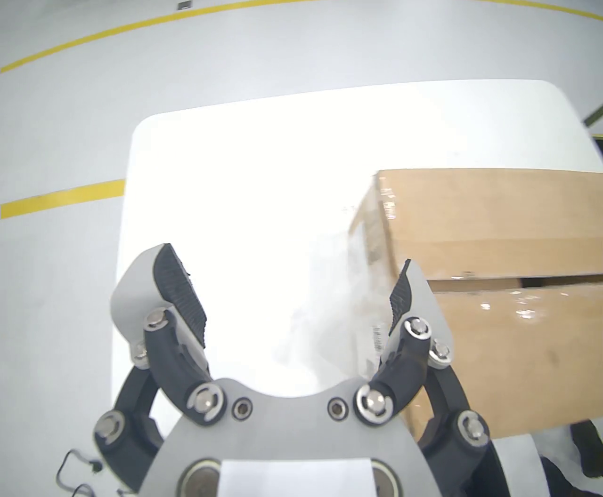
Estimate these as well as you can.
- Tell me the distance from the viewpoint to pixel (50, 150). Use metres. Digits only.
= 1.226
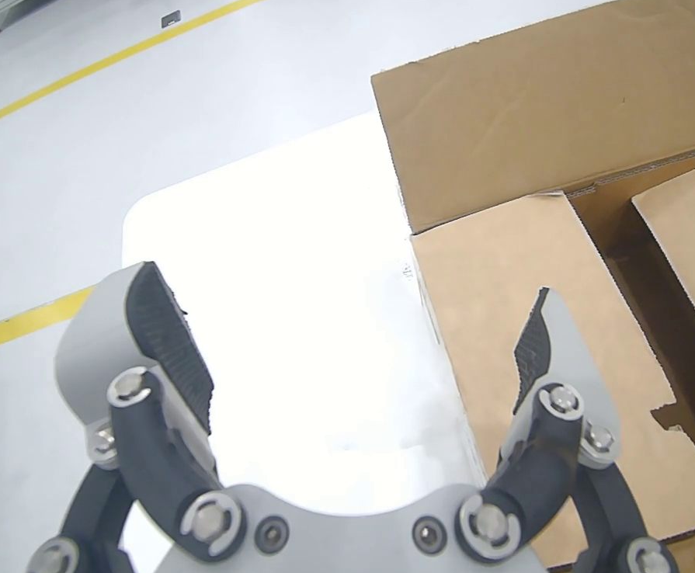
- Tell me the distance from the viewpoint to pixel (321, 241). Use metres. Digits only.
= 0.503
